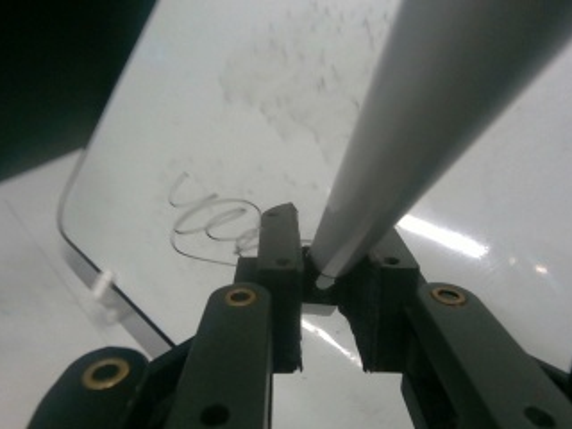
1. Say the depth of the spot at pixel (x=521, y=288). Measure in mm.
approx. 130 mm
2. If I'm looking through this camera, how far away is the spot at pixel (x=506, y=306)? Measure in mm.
approx. 131 mm
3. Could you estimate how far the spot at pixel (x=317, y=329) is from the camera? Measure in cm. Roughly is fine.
approx. 17 cm
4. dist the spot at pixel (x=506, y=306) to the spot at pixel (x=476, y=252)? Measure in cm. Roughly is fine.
approx. 2 cm
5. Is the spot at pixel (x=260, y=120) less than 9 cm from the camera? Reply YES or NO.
NO
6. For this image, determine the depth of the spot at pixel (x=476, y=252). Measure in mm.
approx. 141 mm
